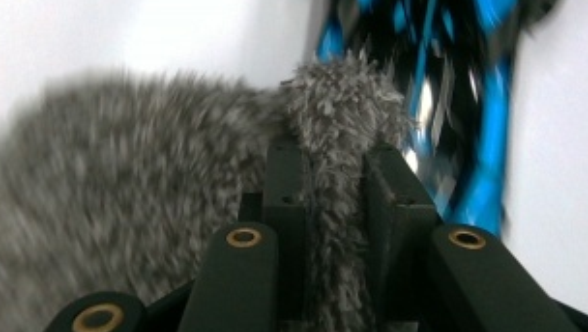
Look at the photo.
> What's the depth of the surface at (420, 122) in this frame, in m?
0.124
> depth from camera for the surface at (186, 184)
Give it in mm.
93
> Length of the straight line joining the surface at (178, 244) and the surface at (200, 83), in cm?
8.4
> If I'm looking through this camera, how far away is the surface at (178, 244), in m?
0.091
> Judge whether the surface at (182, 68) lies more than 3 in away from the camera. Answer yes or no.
Yes.
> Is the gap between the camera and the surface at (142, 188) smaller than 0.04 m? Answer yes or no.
No.
